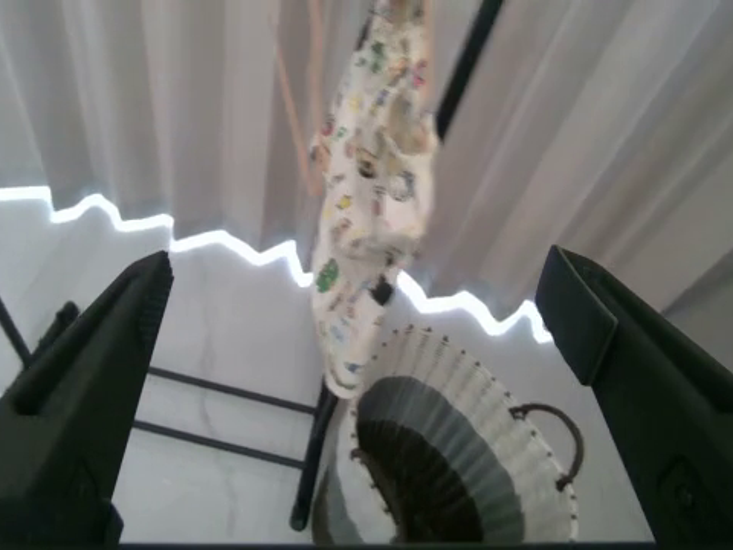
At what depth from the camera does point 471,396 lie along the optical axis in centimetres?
98.3

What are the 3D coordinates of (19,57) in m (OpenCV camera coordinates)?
(-0.849, -0.533, 1.129)

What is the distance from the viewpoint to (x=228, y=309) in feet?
4.536

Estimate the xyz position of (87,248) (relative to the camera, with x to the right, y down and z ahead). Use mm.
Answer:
(-820, -79, 1386)

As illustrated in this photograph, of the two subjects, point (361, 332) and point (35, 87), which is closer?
point (361, 332)

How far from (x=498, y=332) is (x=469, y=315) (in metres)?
0.100

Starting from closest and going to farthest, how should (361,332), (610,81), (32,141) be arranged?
(361,332) → (610,81) → (32,141)

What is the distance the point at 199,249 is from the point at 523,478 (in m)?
1.057

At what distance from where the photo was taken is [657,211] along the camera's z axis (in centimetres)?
130.1

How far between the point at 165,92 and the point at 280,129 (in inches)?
11.58

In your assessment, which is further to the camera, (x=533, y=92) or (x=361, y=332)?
(x=533, y=92)

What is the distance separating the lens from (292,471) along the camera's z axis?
3.797ft

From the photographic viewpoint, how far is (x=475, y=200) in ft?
4.371

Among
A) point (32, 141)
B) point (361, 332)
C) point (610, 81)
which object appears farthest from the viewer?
point (32, 141)

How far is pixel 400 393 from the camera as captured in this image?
107.9cm

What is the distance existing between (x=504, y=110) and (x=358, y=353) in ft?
2.555

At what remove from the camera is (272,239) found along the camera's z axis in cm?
150.0

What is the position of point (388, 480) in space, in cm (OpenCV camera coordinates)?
(4.7, 47.0, 115.1)

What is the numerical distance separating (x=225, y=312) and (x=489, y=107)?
85.6 cm

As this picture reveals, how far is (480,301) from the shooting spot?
1.621 meters

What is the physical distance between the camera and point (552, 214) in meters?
1.338

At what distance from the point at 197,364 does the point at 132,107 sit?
68.5 centimetres

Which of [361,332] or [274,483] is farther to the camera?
[274,483]
